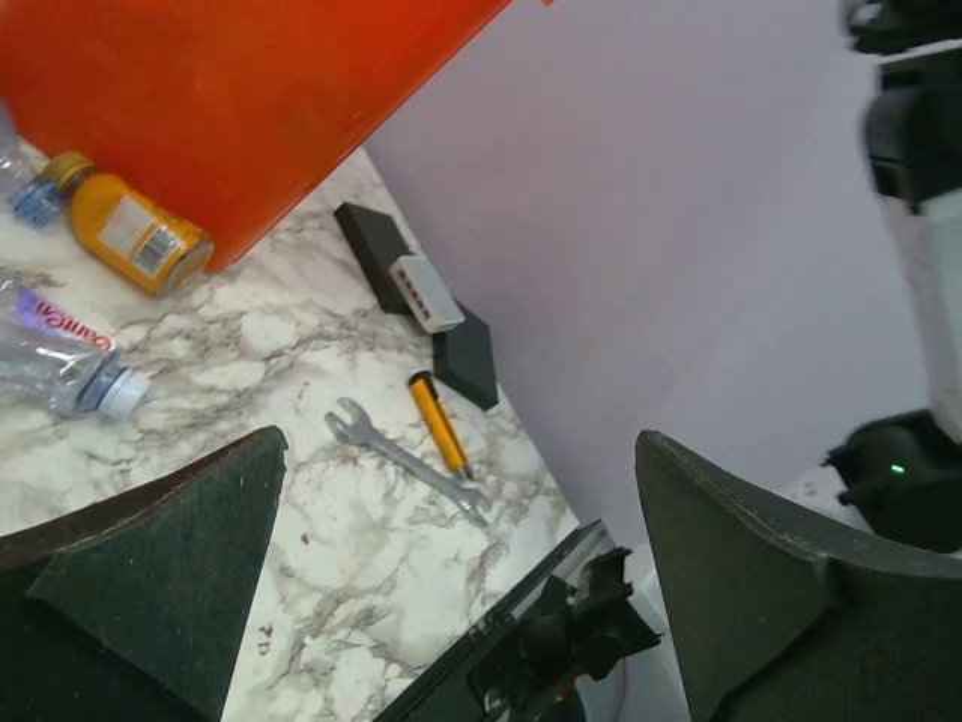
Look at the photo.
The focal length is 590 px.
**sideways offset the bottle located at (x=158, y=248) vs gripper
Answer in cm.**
23.8 to the left

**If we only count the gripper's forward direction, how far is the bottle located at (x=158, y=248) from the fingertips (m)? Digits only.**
0.268

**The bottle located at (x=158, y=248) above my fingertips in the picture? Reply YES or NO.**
YES

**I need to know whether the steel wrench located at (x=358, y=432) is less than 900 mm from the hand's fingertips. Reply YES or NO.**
YES

